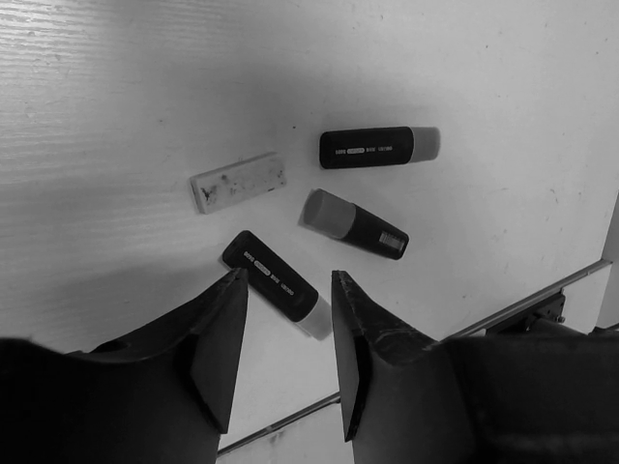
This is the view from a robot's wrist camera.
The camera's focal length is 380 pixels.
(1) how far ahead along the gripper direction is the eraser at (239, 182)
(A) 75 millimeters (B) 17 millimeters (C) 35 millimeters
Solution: A
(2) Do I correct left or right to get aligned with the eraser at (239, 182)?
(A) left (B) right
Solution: A
